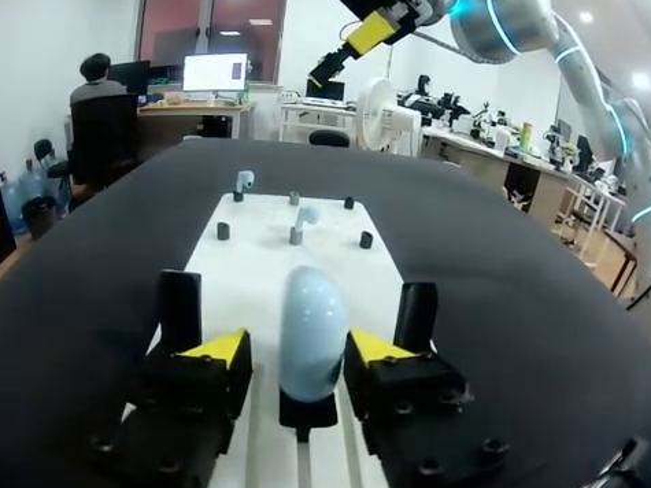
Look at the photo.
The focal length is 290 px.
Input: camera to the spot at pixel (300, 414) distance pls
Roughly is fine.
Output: about 9 centimeters
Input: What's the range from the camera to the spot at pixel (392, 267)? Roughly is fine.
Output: about 22 centimeters
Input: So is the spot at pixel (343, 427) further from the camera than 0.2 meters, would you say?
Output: no
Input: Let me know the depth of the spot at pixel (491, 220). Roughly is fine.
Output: about 37 centimeters
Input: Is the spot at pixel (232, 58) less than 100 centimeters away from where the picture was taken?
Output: no
